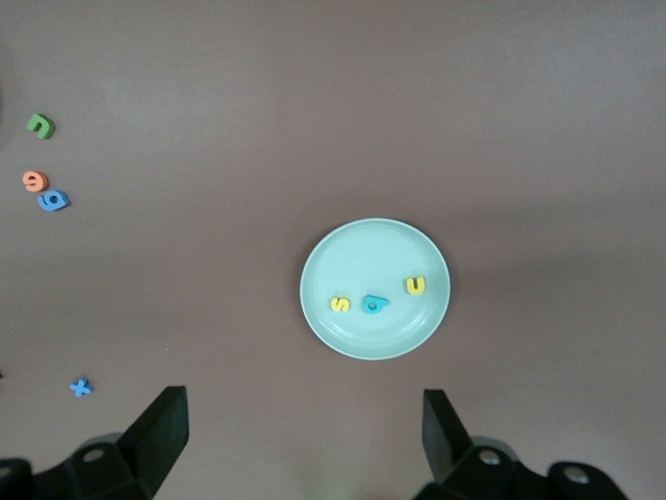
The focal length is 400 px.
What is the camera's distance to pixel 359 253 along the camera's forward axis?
540 millimetres

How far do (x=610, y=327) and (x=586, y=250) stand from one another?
12.5 centimetres

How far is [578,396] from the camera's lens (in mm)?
597

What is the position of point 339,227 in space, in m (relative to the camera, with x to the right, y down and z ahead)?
(0.005, -0.030, 0.504)

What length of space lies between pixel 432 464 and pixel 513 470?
1.50 inches

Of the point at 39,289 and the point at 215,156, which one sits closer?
the point at 215,156

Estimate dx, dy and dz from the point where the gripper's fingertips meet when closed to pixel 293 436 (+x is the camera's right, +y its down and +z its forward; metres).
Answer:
(-0.054, 0.227, 0.457)

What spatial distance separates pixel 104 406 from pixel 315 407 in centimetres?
32.4

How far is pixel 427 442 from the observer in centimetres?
13.9

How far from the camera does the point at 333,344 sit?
21.77 inches

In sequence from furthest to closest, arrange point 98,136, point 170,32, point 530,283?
point 530,283
point 98,136
point 170,32

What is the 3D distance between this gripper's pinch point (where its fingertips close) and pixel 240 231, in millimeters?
400

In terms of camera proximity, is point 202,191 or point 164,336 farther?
point 164,336

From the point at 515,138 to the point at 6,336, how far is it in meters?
0.76

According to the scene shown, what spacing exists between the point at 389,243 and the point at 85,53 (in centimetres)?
44.0

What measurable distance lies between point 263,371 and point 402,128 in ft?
1.28

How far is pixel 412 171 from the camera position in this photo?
1.687 ft

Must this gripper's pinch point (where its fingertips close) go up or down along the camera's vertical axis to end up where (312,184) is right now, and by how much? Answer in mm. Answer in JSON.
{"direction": "up", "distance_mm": 146}

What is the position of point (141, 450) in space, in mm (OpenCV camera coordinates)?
(-56, 57, 114)

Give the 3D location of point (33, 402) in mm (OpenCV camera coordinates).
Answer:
(-461, 230, 609)

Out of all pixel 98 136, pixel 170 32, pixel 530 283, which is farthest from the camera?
pixel 530 283

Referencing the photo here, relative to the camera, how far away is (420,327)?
0.55 m

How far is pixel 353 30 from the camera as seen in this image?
0.47 m

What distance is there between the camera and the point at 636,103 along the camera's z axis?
490mm

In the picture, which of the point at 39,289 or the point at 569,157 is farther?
the point at 39,289

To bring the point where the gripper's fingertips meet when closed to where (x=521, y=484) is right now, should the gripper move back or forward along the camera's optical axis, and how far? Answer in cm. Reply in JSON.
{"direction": "back", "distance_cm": 6.4}

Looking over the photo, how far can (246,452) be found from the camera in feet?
2.07
